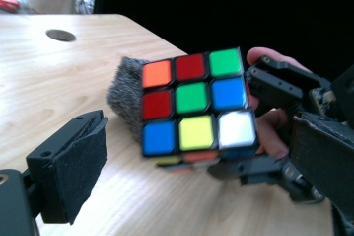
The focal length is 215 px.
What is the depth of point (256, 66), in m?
0.176
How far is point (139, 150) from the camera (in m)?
0.251
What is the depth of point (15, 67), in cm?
28.0
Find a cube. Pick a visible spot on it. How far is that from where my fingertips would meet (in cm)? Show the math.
Where the fingertips would meet: pixel (194, 131), depth ≈ 11.4 cm
Cube: pixel (192, 103), depth ≈ 11.1 cm
Ahead = object depth - fingertip depth = 11.1 - 11.4 = -0.3 cm
Right of the fingertips ≈ -0.2 cm
Down from the fingertips ≈ -1.4 cm
Total distance = sqrt(ahead^2 + right^2 + down^2) = sqrt((-0.3)^2 + (-0.2)^2 + (-1.4)^2) = 1.4 cm
